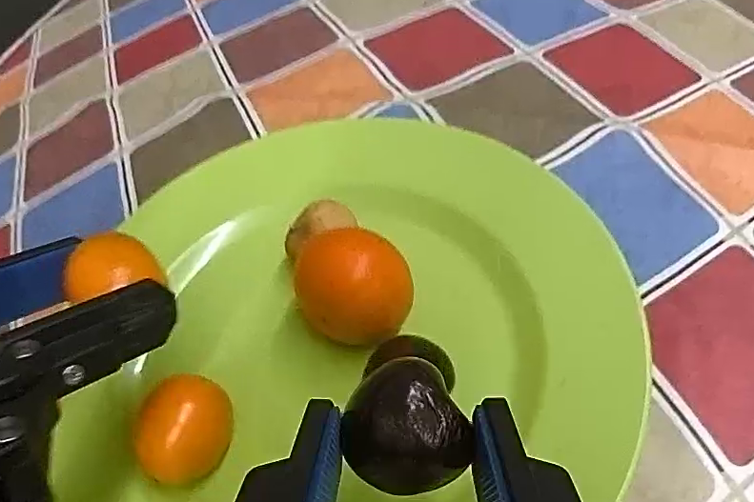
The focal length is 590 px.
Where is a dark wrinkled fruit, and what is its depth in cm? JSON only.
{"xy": [410, 432], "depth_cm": 10.9}
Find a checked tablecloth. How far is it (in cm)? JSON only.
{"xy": [730, 97], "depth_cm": 26.6}
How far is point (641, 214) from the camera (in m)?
0.228
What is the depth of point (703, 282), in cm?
20.4
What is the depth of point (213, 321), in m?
0.218
